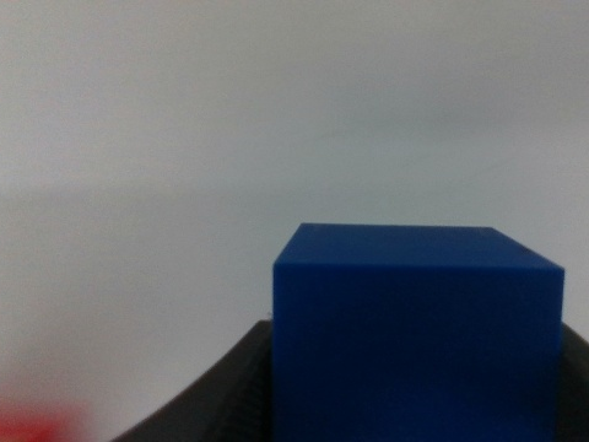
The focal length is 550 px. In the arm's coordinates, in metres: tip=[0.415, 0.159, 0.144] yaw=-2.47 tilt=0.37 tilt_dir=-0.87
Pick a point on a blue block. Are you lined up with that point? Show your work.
Blue block: pixel (417, 333)
Spot straight below the gripper: (405, 367)
Gap right in the image ≈ 0.002 m
Gap up in the image ≈ 0.007 m
Image right, in the arm's axes = (cos(yaw), sin(yaw)) = (cos(-2.47), sin(-2.47)) = (-0.783, -0.622)
Image up, in the arm's axes = (-sin(yaw), cos(yaw)) = (0.622, -0.783)
Move = gap right × image right + gap up × image up = 0.002 × (-0.783, -0.622) + 0.007 × (0.622, -0.783) = (0.003, -0.007) m
Goal = tip + move = (0.415, 0.159) + (0.003, -0.007) = (0.418, 0.152) m
Distance to move = √(0.003² + (-0.007)²) = 0.008 m
Lined up (within 0.02 m)? 0.008 < 0.02, so yes
